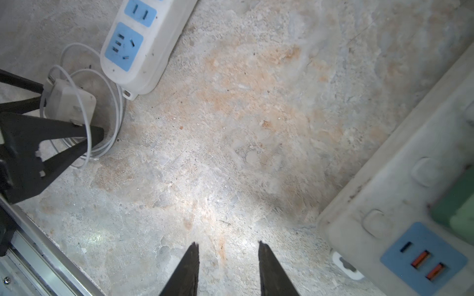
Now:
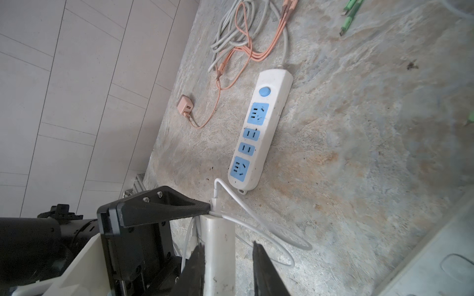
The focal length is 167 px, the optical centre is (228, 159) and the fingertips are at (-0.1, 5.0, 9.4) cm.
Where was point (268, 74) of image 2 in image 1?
out of view
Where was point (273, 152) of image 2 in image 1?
[206, 41]
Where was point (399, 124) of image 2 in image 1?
[378, 12]
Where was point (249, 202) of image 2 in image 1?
[163, 125]
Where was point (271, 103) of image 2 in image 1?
out of view
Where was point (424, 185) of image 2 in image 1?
[386, 91]
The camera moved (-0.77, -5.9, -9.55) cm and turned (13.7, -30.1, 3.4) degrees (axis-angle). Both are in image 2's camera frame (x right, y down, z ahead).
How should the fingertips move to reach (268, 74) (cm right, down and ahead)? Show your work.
In image 1: out of view, so can't triangulate
Depth ≈ 27.0 cm
Right of the camera ≈ 6.5 cm
Down from the camera ≈ -12.9 cm
From the fingertips = (right, down, depth) − fingertips = (6.5, -12.9, 27.0) − (-0.1, 5.0, 9.4) = (6.6, -17.9, 17.6) cm
Would the fingertips close on that exact spot? no
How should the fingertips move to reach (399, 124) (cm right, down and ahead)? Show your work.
In image 1: (378, 12)
Lens distortion: small
Corrected for the turn = (378, 12) rotated by (-13.7, 30.1, -3.4) degrees = (579, -46)
Parallax in x = 579 − 399 = 180 px
Pixels from centre = 579 − 228 = 351 px
Depth = (focal length × move right − pixels from centre × move ahead) ÷ parallax = (167 × (-0.77) − 351 × (-9.55)) ÷ 180 = (-128.59 − (-3352.05)) ÷ 180 = 3223.46 ÷ 180 = 17.9 cm
Right of the camera ≈ 18.5 cm
Down from the camera ≈ -3.6 cm
From the fingertips = (right, down, depth) − fingertips = (18.5, -3.6, 17.9) − (-0.1, 5.0, 9.4) = (18.6, -8.6, 8.5) cm
Would the fingertips close on that exact spot? no
